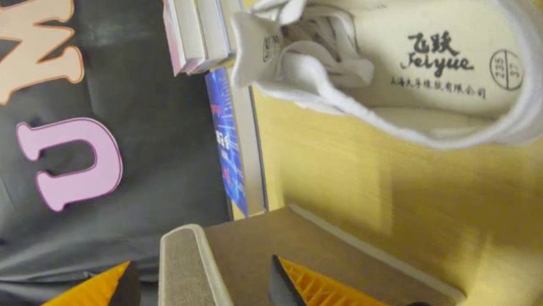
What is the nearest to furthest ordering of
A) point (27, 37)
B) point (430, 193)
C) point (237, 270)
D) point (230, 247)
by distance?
point (430, 193) → point (237, 270) → point (230, 247) → point (27, 37)

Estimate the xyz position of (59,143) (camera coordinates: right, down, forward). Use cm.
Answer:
(-60.2, -3.4, 64.8)

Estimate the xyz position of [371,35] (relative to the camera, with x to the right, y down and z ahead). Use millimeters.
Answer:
(67, -81, 156)

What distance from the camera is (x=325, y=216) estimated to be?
298 mm

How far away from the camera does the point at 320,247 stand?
247 mm

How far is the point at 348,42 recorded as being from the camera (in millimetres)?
170

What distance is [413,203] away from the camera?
17.0 cm

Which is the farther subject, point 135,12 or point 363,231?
point 135,12

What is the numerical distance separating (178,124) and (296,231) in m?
0.585

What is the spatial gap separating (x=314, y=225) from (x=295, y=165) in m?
0.087

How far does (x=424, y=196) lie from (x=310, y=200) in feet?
0.578

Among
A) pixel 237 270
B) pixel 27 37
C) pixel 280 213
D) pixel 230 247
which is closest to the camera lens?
pixel 237 270

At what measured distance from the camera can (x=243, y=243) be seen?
10.72 inches

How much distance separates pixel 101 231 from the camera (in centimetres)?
75.0

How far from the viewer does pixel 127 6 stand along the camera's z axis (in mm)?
620

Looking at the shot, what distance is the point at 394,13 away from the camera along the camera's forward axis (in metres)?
0.131

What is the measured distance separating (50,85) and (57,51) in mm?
117

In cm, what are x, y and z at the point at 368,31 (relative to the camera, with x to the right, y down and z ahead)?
(6.6, -8.6, 15.7)

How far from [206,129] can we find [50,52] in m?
0.541

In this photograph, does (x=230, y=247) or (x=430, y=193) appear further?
(x=230, y=247)

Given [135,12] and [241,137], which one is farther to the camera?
[135,12]

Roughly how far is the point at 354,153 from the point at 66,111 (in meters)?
0.767

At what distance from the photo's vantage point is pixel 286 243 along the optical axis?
0.264 m
